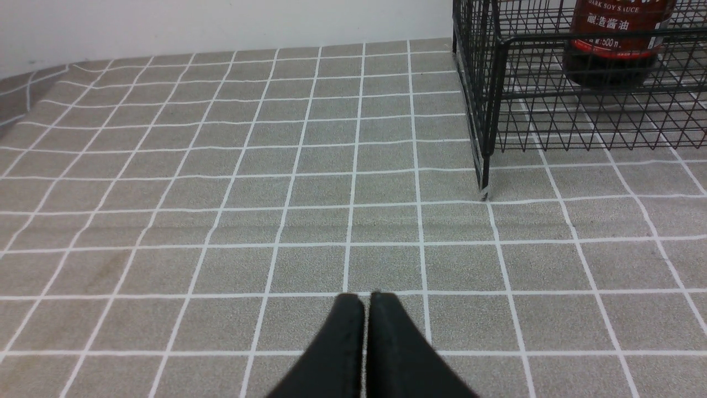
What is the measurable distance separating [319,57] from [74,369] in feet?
1.23

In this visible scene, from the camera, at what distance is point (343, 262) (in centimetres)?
31.0

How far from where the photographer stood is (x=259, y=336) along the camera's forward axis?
10.73 inches

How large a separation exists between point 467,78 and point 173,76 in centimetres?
30.3

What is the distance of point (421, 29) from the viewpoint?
540mm

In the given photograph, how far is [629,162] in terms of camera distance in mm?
367

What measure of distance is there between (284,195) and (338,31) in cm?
25.9

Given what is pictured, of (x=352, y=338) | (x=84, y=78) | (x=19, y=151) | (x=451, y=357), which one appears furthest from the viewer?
(x=84, y=78)

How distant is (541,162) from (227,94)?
11.54 inches

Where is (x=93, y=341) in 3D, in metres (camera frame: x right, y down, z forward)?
(-0.144, 0.075, 0.275)

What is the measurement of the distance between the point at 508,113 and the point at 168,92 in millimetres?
324

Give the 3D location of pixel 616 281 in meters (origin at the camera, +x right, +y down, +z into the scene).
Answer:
(0.150, 0.044, 0.289)

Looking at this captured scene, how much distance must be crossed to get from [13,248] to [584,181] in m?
0.40

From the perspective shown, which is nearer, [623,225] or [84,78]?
[623,225]

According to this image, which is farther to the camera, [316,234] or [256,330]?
[316,234]

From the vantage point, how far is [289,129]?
0.43 meters

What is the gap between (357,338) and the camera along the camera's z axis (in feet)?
0.30

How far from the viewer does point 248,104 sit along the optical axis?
464 millimetres

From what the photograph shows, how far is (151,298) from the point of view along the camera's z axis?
296mm

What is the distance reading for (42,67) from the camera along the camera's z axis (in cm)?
57.8

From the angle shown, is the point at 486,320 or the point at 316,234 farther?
the point at 316,234

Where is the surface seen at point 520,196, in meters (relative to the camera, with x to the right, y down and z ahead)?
(0.114, -0.006, 0.346)

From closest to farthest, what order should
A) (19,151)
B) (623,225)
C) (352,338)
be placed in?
(352,338) < (623,225) < (19,151)
